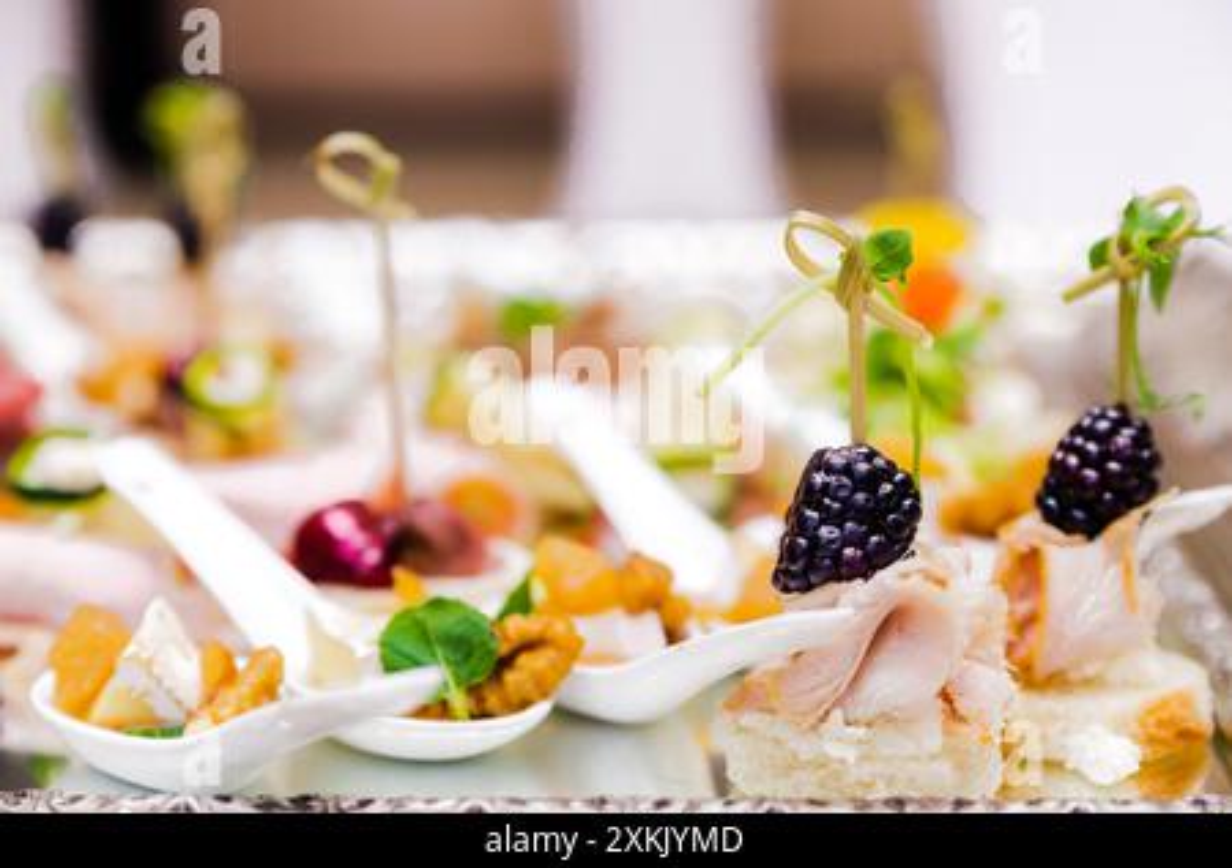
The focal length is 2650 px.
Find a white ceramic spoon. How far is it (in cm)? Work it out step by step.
Pixel: (283, 603)
Endpoints: (97, 450), (485, 751)
Size in the image = sqrt((485 - 97)**2 + (751 - 450)**2) = 491 px
Real size ~ 9.1 cm
Depth = focal length * real size / size in the image = 2650 * 9.1 / 491 = 49.1 cm
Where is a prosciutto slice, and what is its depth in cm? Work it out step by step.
Pixel: (896, 650)
Endpoints: (729, 702), (1003, 617)
Size in the image = sqrt((1003 - 729)**2 + (702 - 617)**2) = 287 px
Real size ~ 4.7 cm
Depth = focal length * real size / size in the image = 2650 * 4.7 / 287 = 43.4 cm
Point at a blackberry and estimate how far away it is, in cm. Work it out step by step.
Pixel: (847, 518)
Endpoints: (778, 590), (896, 466)
Size in the image = sqrt((896 - 778)**2 + (590 - 466)**2) = 171 px
Real size ~ 2.7 cm
Depth = focal length * real size / size in the image = 2650 * 2.7 / 171 = 41.8 cm
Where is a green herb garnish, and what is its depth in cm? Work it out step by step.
Pixel: (1143, 275)
Endpoints: (1126, 403), (1159, 190)
Size in the image = sqrt((1159 - 1126)**2 + (403 - 190)**2) = 216 px
Real size ~ 3.7 cm
Depth = focal length * real size / size in the image = 2650 * 3.7 / 216 = 45.4 cm
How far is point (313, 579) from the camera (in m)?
0.500
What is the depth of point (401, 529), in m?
0.508
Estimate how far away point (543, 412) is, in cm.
60.0
